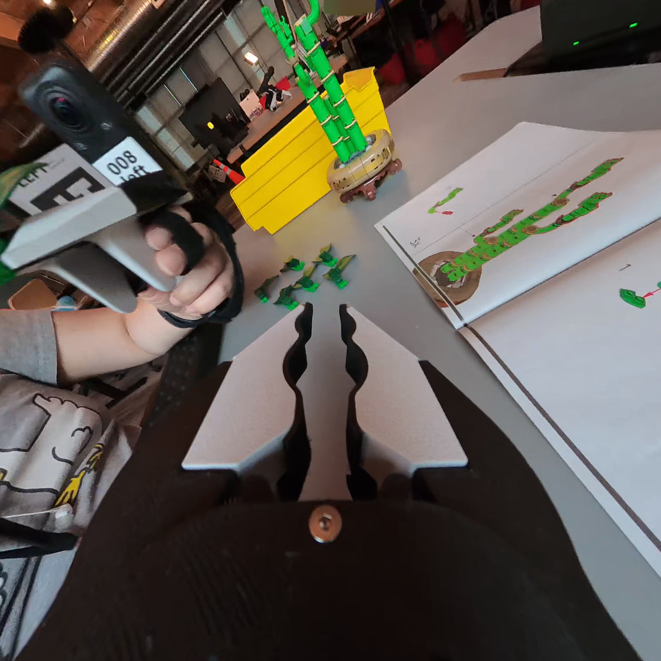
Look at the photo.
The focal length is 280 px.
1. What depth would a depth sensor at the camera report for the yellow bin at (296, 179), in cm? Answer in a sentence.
It's about 47.3 cm away.
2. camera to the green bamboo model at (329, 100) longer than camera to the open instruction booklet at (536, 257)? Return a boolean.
true
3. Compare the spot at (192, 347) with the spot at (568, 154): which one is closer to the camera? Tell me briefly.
Closer: the spot at (568, 154)
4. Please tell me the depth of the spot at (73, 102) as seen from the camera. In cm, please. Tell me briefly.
About 18.8 cm.
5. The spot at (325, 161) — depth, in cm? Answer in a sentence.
The depth is 46.3 cm.
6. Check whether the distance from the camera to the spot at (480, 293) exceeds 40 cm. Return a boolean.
false
